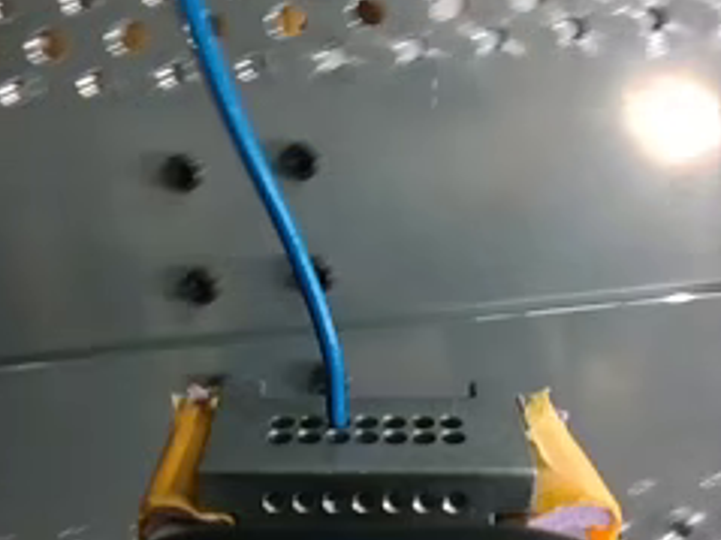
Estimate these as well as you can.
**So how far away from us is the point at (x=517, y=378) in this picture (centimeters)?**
24.6 cm

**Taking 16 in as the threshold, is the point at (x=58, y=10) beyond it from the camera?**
No

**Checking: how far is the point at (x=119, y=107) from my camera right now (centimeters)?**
23.0 cm

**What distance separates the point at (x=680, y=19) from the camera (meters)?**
0.229 m

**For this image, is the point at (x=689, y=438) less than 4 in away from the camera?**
No

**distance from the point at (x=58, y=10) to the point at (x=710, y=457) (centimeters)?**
20.8 cm

